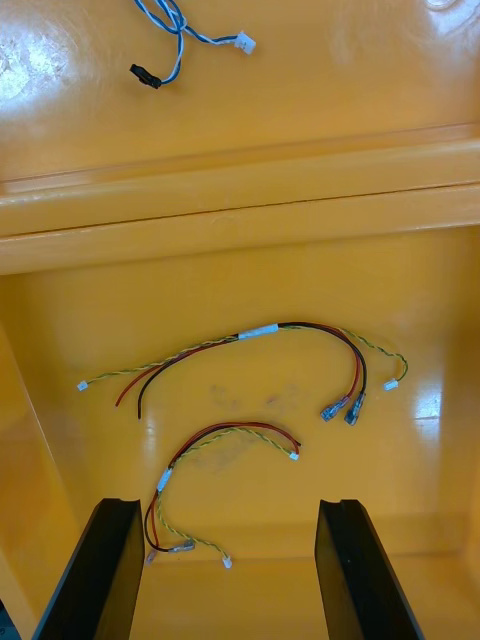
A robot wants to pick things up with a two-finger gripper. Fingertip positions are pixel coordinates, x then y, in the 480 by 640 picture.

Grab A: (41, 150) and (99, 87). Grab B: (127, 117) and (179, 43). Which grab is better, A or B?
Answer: B

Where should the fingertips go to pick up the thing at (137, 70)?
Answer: [[135, 107], [165, 51]]

